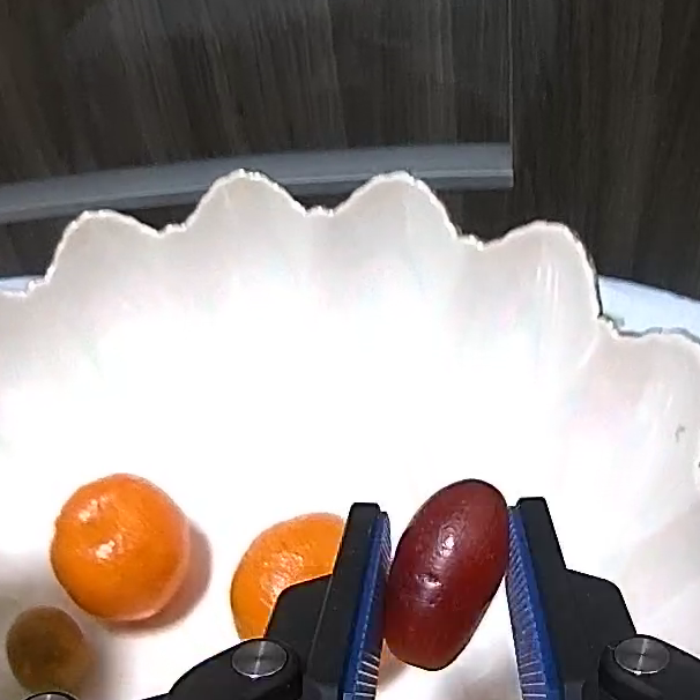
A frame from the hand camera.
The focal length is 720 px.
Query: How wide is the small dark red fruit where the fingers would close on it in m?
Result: 0.018 meters.
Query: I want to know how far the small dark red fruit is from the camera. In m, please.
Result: 0.109 meters.
